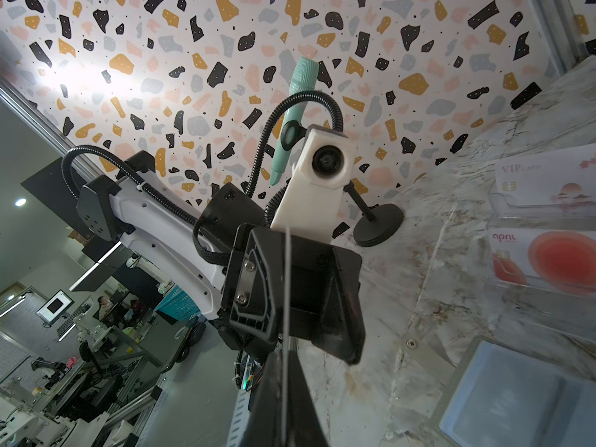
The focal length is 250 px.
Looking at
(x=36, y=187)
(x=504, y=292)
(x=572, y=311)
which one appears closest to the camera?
(x=572, y=311)

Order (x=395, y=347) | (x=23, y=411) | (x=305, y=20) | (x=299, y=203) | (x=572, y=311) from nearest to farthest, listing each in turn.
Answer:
(x=299, y=203)
(x=572, y=311)
(x=395, y=347)
(x=305, y=20)
(x=23, y=411)

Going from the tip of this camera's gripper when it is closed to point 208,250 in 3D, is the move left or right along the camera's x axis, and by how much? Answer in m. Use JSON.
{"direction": "left", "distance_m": 0.105}

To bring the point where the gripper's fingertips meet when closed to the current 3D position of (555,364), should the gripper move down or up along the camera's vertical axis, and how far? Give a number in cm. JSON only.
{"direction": "down", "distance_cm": 6.5}

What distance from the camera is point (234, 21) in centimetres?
55.4

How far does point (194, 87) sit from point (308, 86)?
1.106 ft

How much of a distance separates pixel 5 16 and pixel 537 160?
41.76 inches

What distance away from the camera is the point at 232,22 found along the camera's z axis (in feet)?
1.821

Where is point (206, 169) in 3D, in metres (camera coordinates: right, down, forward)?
(-0.257, -0.141, 0.688)

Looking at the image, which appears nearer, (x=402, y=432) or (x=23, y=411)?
(x=402, y=432)

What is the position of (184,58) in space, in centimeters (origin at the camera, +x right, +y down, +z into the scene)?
(-27.5, -37.0, 58.5)

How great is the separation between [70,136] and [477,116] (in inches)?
41.17

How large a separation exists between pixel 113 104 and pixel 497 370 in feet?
2.885

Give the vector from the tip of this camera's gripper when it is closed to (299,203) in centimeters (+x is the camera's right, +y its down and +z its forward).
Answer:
(0.6, -6.3, 8.2)

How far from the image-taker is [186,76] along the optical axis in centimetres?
60.0

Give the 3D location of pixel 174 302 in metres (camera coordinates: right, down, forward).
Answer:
(-0.466, 0.276, 0.918)

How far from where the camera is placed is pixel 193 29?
56.2 cm

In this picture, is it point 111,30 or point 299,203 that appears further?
point 111,30

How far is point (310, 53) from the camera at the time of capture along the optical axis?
57.2 centimetres

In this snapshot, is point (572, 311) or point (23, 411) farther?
point (23, 411)

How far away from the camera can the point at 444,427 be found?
25.1cm

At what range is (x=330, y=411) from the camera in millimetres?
339

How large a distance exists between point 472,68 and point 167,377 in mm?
1112

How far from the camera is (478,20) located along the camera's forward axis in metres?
0.531

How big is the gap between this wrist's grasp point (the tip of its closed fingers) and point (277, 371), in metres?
0.015

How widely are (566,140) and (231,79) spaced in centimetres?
63.3

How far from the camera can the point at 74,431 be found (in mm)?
727
